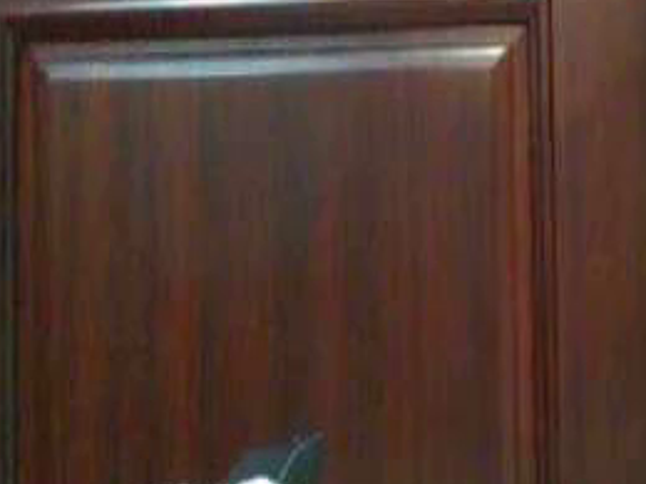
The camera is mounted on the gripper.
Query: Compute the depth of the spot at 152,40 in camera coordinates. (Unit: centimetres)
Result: In camera coordinates, the spot at 152,40 has a depth of 67.3 cm.
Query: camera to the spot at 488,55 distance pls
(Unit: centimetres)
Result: The spot at 488,55 has a depth from the camera of 62.6 cm.
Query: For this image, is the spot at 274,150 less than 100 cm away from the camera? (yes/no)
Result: Yes
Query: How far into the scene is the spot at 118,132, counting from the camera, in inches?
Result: The spot at 118,132 is at a depth of 26.7 in.
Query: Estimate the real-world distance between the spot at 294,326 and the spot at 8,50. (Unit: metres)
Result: Taking depth into account, the spot at 294,326 and the spot at 8,50 are 0.279 m apart.
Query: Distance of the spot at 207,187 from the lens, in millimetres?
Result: Relative to the camera, the spot at 207,187 sits at a depth of 667 mm.
